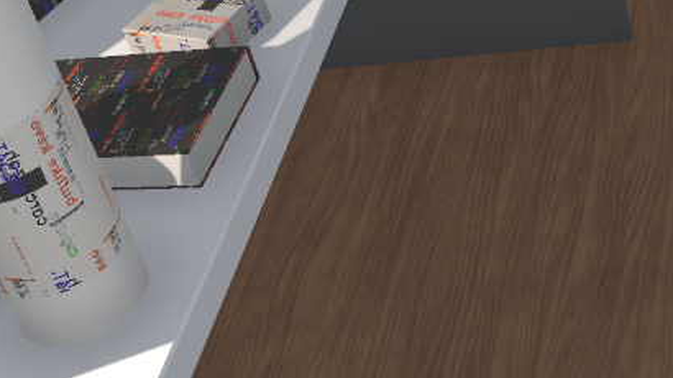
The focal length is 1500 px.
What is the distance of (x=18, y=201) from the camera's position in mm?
831

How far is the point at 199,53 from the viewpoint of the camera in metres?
1.07

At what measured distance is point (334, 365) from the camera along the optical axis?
78.12 inches

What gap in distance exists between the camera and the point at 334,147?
237.3 cm

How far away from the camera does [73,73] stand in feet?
3.60

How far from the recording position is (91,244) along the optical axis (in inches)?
34.14
